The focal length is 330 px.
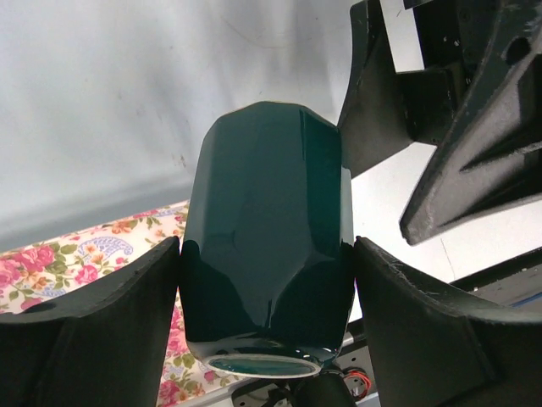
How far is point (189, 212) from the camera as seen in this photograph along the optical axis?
0.146 meters

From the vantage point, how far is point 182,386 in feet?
1.135

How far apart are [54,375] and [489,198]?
165 mm

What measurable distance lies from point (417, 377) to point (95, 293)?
85 millimetres

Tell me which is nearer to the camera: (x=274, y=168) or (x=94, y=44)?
(x=274, y=168)

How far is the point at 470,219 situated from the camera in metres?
0.146

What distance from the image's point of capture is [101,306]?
7.7cm

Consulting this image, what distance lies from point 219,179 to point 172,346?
0.246 m

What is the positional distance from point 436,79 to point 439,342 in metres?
0.167

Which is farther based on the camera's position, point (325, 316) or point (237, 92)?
point (237, 92)

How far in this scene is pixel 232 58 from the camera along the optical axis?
0.238 metres

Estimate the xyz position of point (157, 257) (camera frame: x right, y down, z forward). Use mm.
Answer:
(-42, 18, 118)

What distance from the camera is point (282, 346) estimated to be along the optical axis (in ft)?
0.358

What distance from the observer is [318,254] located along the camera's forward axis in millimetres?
120

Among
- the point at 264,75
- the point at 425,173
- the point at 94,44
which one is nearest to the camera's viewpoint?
the point at 425,173

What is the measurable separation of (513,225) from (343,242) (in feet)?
1.223

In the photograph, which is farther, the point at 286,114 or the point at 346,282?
the point at 286,114

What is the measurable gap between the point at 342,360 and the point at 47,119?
385 millimetres

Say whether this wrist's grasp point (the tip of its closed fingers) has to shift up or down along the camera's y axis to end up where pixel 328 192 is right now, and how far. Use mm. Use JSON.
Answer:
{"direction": "up", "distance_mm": 24}

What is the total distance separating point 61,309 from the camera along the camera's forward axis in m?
0.073

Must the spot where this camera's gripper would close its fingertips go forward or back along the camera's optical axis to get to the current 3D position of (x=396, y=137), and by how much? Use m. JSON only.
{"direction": "forward", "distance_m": 0.079}

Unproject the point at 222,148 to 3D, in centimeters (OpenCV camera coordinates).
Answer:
(-2.4, -2.6, 15.3)

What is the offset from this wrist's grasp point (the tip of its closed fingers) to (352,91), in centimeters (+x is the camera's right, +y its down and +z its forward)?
(5.2, -9.0, 5.9)

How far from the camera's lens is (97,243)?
264 mm

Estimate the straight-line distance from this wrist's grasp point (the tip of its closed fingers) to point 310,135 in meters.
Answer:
0.053

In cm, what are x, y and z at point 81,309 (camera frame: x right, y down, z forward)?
(-4.4, 2.3, 7.4)

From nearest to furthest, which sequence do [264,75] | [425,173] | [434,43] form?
1. [425,173]
2. [434,43]
3. [264,75]
